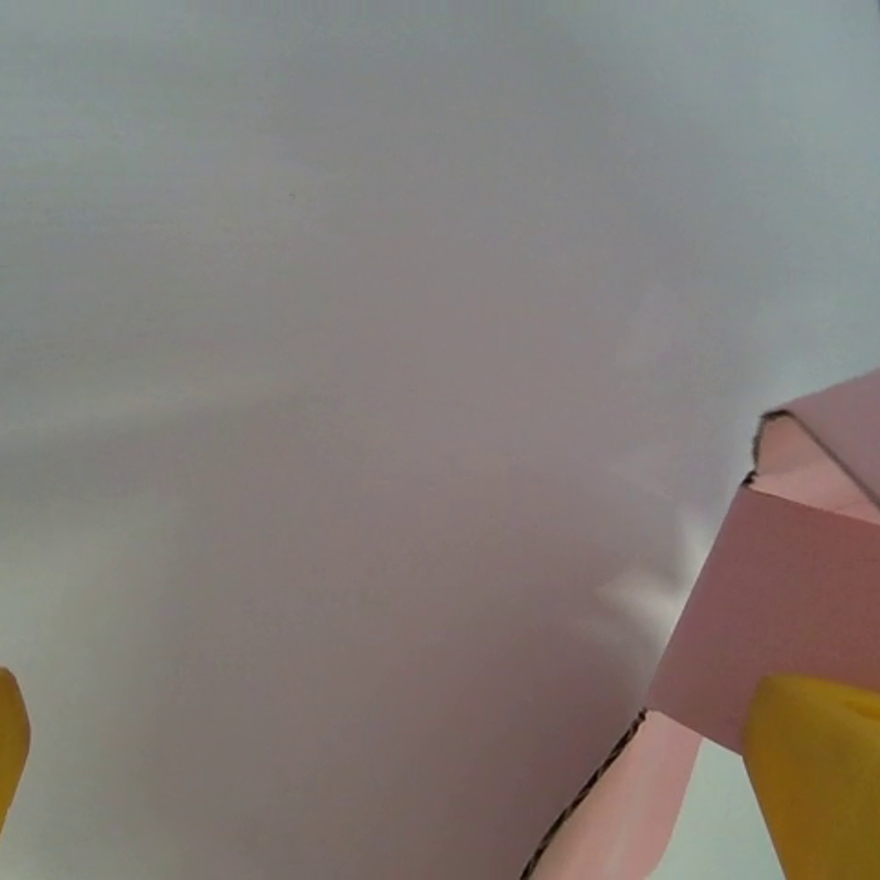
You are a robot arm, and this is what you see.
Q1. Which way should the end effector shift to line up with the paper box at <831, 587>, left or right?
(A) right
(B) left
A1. (A)

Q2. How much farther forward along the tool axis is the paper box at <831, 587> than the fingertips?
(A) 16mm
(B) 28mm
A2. (A)

